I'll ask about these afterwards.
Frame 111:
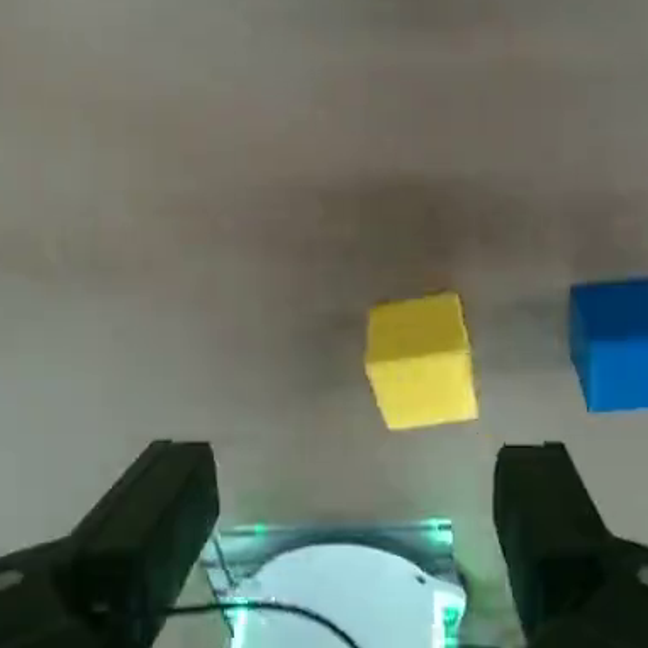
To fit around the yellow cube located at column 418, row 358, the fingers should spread 2 in.
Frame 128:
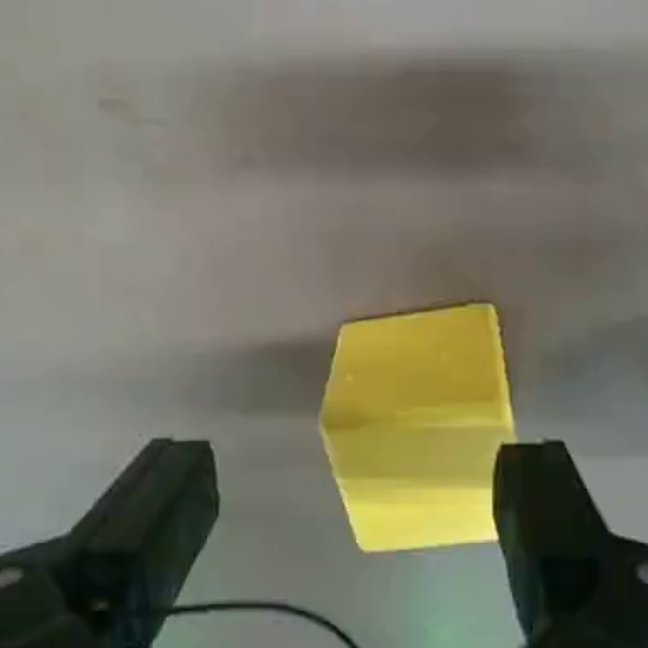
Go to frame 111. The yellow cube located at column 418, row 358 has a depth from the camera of 13 in.
